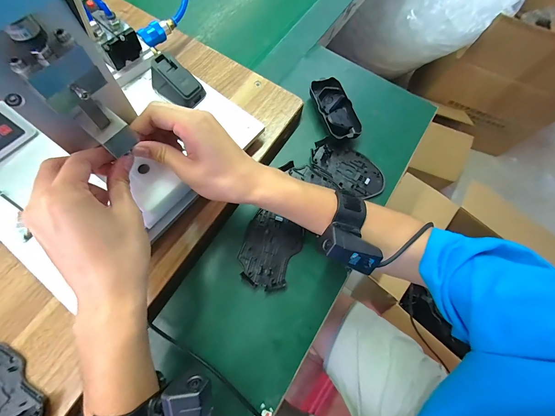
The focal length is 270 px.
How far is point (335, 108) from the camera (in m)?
0.41
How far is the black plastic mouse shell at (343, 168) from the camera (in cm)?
40.7
